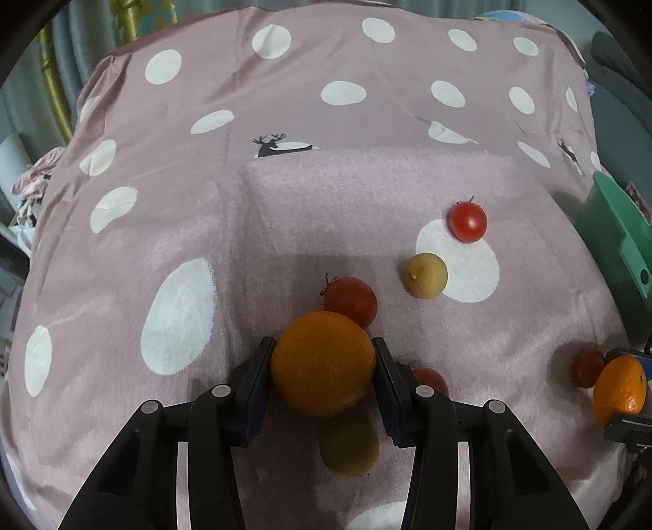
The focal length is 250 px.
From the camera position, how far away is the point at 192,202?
174mm

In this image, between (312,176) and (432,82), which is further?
(432,82)

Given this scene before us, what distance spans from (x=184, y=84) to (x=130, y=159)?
0.521ft

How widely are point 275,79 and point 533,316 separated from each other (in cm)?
45.8

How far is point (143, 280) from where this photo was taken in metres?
0.149

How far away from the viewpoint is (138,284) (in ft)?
0.484

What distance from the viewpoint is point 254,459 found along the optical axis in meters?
0.083

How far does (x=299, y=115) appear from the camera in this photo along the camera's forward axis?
285mm

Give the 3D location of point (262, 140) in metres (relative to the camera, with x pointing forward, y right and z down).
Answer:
(0.250, -0.070, -0.157)

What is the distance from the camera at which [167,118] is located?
28.8cm

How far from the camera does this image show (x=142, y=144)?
26.8cm

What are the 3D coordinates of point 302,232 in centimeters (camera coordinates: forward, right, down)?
(16.4, -1.4, -3.0)

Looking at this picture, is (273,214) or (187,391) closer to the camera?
(187,391)

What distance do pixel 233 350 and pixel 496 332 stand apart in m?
0.152

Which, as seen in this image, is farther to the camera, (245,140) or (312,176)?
(245,140)

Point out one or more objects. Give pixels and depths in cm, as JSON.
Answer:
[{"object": "yellow fruit", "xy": [349, 449], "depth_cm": 8.8}, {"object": "pink polka-dot cloth", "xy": [285, 82], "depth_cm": 31.4}, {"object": "tan round fruit", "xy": [425, 275], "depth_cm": 13.3}]

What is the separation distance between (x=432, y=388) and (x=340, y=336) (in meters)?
0.041

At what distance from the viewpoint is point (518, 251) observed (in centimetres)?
15.7
